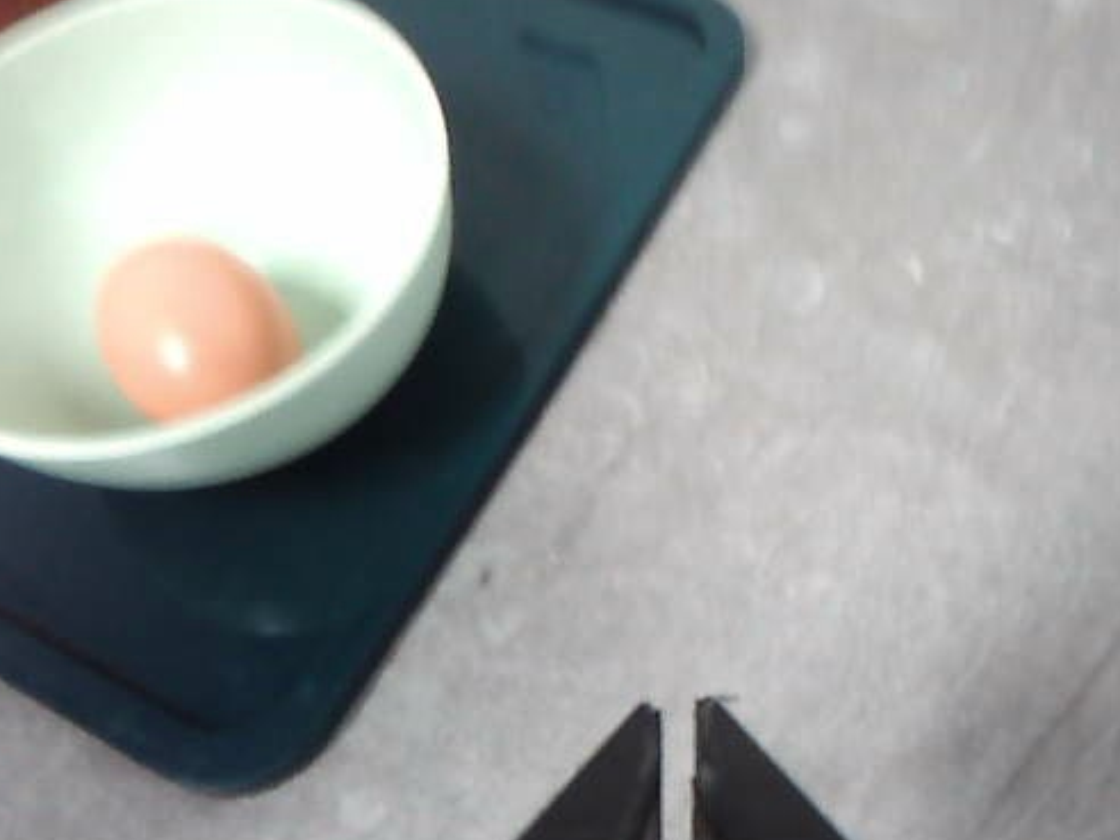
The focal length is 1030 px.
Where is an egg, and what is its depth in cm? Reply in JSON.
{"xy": [196, 324], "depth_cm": 23.3}
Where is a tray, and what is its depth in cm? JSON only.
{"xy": [590, 130], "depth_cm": 30.7}
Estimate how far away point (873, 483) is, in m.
0.260
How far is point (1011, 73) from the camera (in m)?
0.315
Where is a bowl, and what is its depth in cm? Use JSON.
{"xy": [372, 199], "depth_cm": 26.8}
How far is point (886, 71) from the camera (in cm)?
31.7
